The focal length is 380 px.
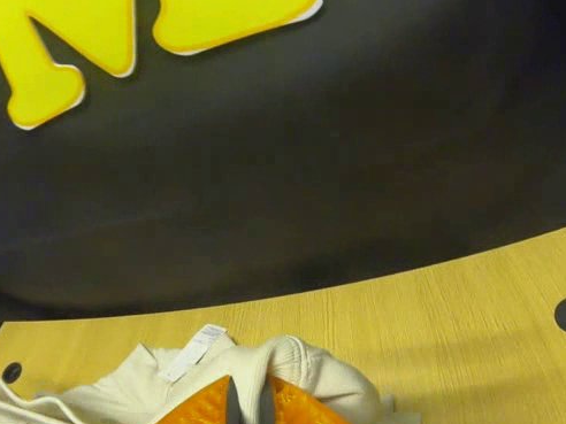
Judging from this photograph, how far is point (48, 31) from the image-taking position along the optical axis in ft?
0.908

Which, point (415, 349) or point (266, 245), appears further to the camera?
point (266, 245)

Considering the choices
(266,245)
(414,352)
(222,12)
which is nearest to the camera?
(222,12)

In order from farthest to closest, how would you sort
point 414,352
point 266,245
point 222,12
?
point 266,245, point 414,352, point 222,12

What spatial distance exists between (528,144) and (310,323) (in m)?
0.360

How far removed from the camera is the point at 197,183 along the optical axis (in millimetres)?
392

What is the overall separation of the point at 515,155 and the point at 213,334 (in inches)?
17.95

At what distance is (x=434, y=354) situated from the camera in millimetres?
346

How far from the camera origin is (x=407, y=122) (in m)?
0.341

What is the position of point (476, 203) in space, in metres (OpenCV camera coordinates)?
(0.233, -0.012, 0.401)

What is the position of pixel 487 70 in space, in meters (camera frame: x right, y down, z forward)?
(0.205, -0.158, 0.301)

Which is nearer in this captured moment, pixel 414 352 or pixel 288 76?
pixel 288 76

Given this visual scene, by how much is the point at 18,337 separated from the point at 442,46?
34.19 inches

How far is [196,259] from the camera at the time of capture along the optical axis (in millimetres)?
466

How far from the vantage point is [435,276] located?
44.2cm

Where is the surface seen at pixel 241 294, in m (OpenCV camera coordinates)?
(-0.058, 0.133, 0.507)

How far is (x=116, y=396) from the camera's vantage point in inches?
15.51

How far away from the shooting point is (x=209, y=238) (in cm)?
44.1

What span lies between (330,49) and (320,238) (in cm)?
24.2

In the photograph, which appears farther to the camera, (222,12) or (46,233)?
(46,233)

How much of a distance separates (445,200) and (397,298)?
5.78 inches

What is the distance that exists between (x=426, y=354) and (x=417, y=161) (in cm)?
23.3

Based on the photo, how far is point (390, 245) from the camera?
1.447 ft
